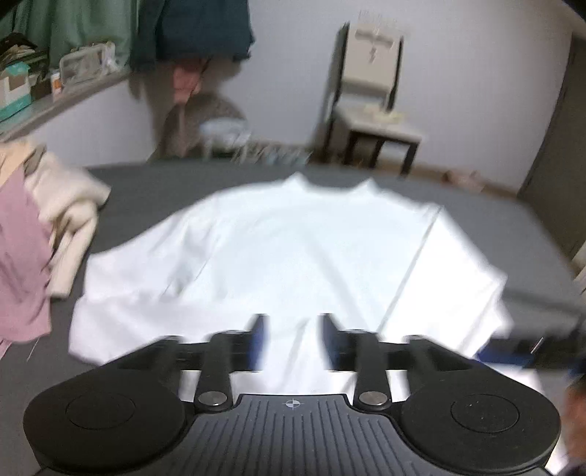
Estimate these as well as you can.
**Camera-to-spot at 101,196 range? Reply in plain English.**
The picture puts the spot at 101,196 at a depth of 0.35 m.

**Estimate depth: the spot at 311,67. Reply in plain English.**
The spot at 311,67 lies at roughly 1.30 m from the camera.

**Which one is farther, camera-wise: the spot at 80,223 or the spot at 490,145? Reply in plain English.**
Comparing the spot at 490,145 and the spot at 80,223, the more distant object is the spot at 490,145.

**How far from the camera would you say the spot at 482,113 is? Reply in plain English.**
In this image, the depth of the spot at 482,113 is roughly 1.49 m.

